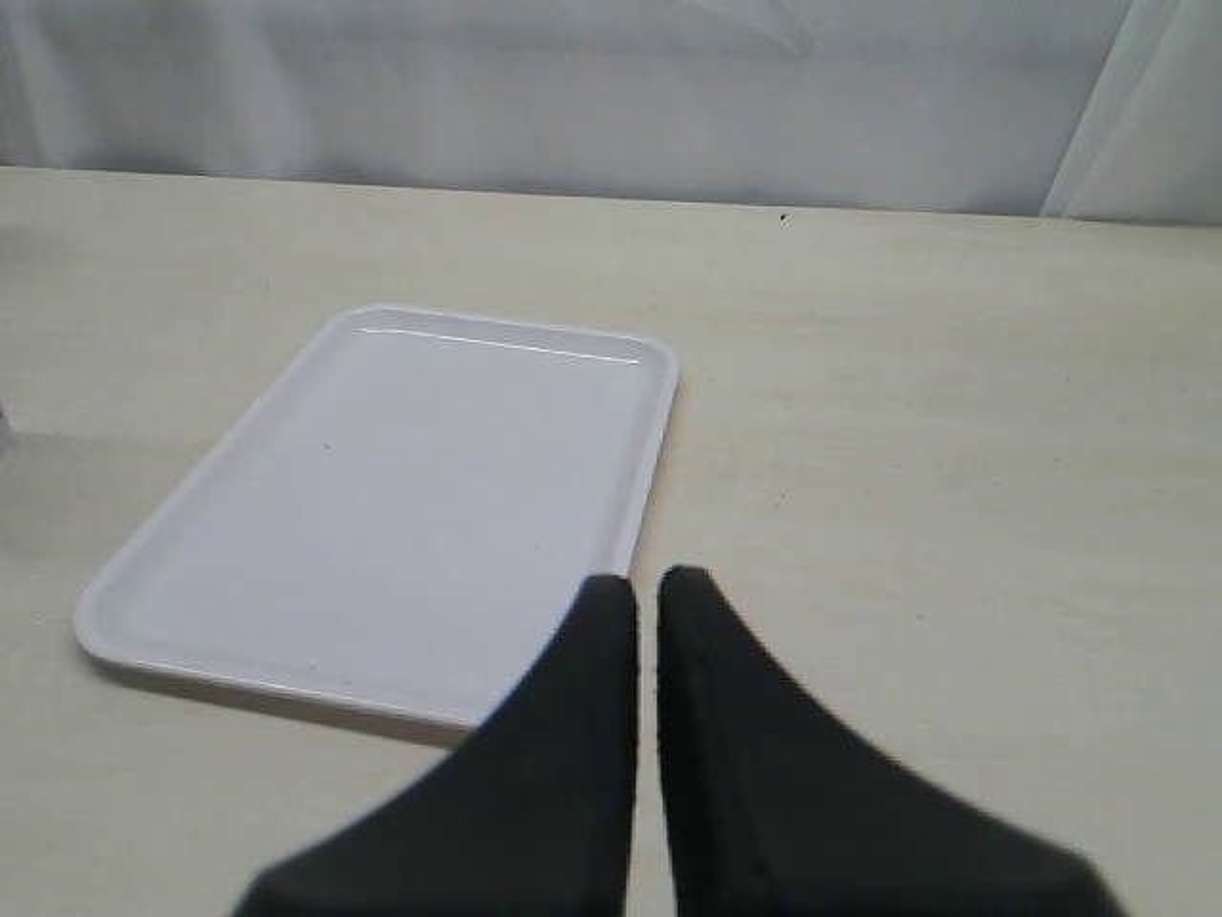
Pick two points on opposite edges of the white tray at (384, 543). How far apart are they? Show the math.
True span ≈ 19.6 cm
Edge pixels: (196, 470), (632, 547)
Apparent span = √((632 − 196)² + (547 − 470)²) = 443 px
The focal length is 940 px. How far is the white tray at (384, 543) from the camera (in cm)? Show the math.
Depth = focal length × true span / apparent span = 940 × 19.6 / 443 = 41.6 cm
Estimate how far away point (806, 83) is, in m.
0.633
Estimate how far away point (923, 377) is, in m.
0.506
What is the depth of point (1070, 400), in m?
0.490
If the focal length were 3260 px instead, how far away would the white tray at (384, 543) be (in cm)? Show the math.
Depth = focal length × true span / apparent span = 3260 × 19.6 / 443 = 144.2 cm
